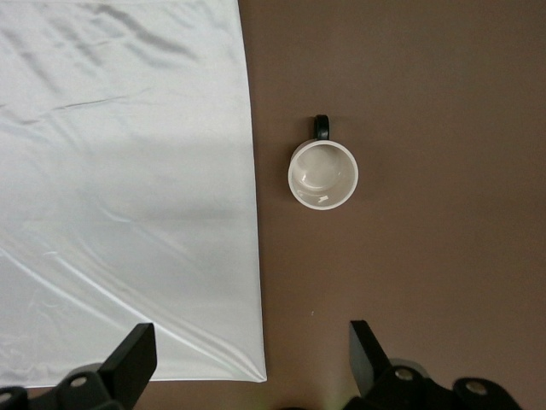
To make more packing room between the gripper and the black loop handle, which direction should the black loop handle be pushed, as seen from the camera, right or left?
right
If the gripper and the black loop handle were listed in the camera's left-to-right order, would the black loop handle come first?
no
